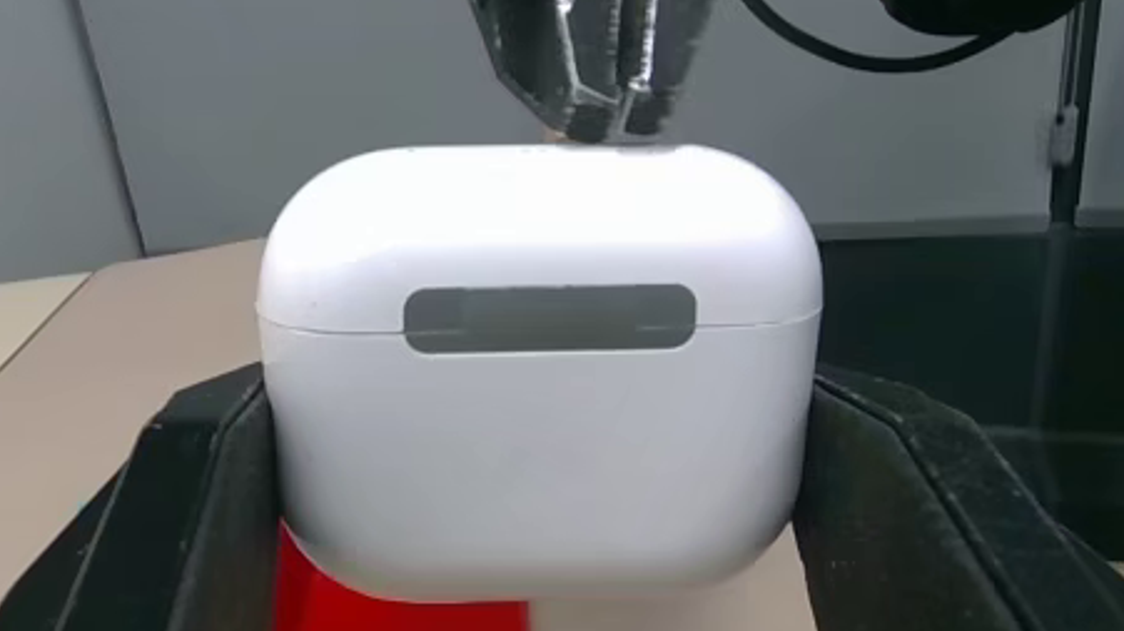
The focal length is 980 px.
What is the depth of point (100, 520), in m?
0.070
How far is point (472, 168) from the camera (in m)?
0.082
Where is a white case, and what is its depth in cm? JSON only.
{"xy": [539, 352], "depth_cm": 8.2}
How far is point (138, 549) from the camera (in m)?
0.067
